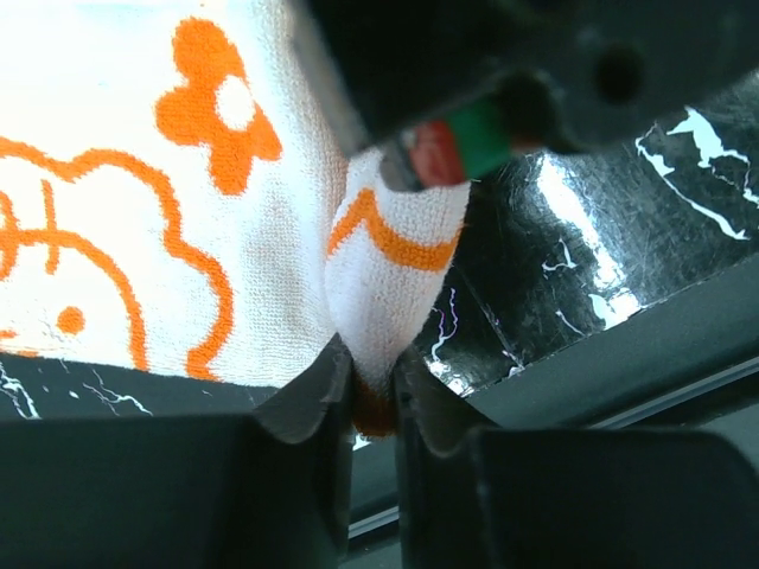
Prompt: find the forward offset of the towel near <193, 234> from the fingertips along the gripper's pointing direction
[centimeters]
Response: 3.2 cm forward.

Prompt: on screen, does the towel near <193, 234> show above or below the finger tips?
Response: Above.

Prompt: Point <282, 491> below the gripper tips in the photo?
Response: Yes.

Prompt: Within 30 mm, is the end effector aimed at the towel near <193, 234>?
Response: No.

